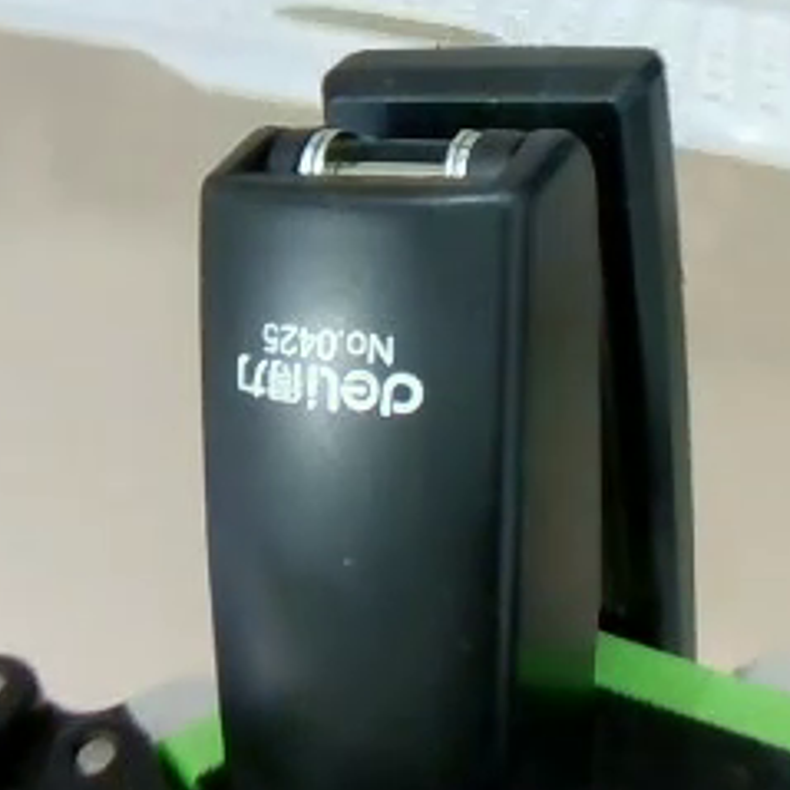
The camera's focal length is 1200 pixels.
Operator: What is the true length of the little white label at [315, 365], not its size in pixels?
Robot: The estimated length of the little white label at [315, 365] is 1.4 cm.
